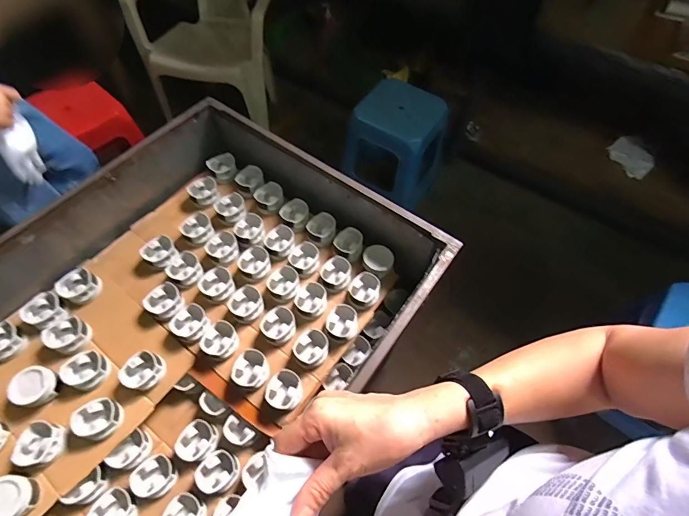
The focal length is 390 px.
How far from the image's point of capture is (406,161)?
1387 millimetres

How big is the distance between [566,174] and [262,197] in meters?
1.228

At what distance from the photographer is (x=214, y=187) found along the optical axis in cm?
106.2

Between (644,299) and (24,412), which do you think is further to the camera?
(644,299)

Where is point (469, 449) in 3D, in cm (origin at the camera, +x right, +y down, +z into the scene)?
(10.8, 16.6, 34.0)

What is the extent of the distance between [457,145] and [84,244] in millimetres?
1415

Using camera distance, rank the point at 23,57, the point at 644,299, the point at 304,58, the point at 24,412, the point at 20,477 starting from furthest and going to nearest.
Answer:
the point at 304,58, the point at 23,57, the point at 644,299, the point at 24,412, the point at 20,477

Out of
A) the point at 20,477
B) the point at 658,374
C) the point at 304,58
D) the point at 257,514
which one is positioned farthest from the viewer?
the point at 304,58

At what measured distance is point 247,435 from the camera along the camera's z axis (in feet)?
2.675

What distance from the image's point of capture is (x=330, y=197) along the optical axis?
0.985m

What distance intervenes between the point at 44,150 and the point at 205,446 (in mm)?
817

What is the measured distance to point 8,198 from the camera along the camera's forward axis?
79.0 centimetres

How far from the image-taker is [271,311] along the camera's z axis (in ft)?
2.932

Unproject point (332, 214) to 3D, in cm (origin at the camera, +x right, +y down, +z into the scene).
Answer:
(-3.1, -11.2, 102.2)

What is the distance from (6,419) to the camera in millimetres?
782

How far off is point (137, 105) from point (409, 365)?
1575 millimetres

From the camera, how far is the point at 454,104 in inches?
66.05

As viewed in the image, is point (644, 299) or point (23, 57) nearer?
point (644, 299)

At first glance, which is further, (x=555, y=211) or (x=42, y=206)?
(x=555, y=211)

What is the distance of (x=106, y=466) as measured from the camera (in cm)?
77.1

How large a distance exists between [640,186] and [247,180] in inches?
58.97

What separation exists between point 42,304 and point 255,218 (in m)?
0.506

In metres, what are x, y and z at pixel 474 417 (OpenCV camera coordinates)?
(0.108, 0.133, 0.326)
